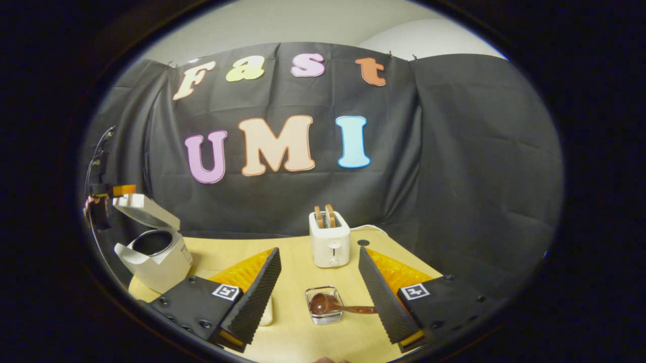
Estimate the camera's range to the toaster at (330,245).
roughly 486 mm
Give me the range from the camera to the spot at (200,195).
roughly 736 mm
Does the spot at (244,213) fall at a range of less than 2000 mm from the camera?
yes
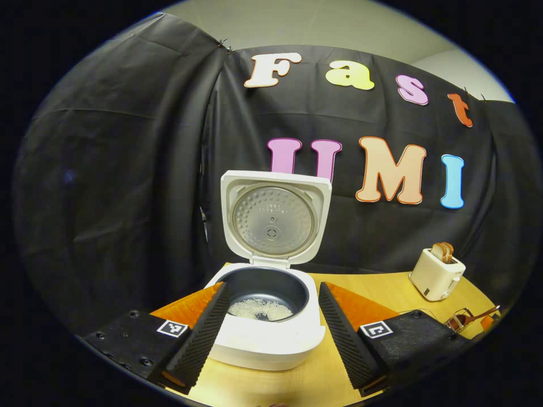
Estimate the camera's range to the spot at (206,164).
roughly 740 mm
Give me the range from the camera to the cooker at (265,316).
roughly 355 mm
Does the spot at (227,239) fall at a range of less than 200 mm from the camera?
no
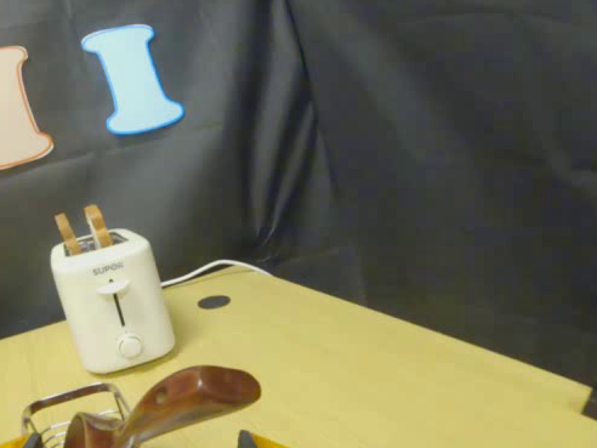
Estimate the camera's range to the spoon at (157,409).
roughly 148 mm
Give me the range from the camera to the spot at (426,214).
roughly 839 mm
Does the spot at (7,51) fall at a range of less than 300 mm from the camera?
no
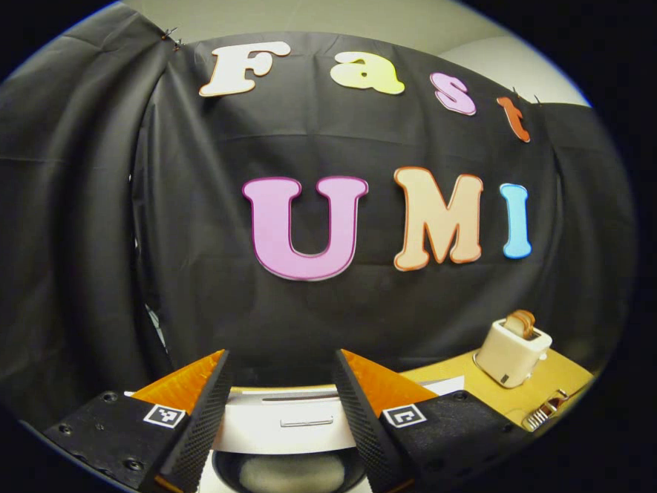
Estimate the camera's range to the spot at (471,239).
roughly 689 mm
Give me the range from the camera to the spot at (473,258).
roughly 700 mm
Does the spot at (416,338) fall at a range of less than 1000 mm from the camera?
yes
